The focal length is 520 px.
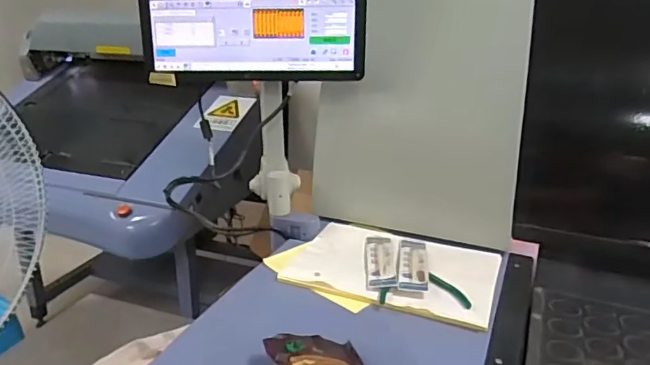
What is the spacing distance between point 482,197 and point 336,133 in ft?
0.947

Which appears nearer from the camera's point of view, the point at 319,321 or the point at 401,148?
the point at 319,321

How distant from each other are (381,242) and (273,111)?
297mm

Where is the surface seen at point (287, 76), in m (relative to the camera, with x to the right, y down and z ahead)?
(-0.064, -0.181, 0.885)

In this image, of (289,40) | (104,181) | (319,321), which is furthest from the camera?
(104,181)

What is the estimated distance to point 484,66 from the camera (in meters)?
0.891

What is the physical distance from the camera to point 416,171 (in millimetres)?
980

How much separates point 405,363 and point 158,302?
1.947 m

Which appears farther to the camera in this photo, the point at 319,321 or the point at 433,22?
the point at 433,22

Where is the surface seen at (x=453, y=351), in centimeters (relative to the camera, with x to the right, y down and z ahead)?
(15.9, 21.0, 66.2)

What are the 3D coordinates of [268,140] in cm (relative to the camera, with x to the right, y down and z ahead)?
(-10.6, -7.9, 97.9)

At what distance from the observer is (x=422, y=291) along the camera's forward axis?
760 mm

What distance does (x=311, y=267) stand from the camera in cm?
82.4

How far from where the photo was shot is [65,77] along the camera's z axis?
6.988 feet

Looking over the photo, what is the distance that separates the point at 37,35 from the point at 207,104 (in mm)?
799

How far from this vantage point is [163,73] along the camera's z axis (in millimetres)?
865

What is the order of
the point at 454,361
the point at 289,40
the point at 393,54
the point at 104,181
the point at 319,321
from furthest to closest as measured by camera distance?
the point at 104,181 > the point at 393,54 > the point at 289,40 > the point at 319,321 > the point at 454,361

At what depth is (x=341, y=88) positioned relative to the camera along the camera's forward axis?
98.2cm

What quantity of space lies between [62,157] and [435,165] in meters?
1.191

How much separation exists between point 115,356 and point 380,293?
22.39 inches

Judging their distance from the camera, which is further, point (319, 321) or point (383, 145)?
point (383, 145)

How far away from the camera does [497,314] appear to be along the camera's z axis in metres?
0.740

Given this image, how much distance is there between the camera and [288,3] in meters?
0.827
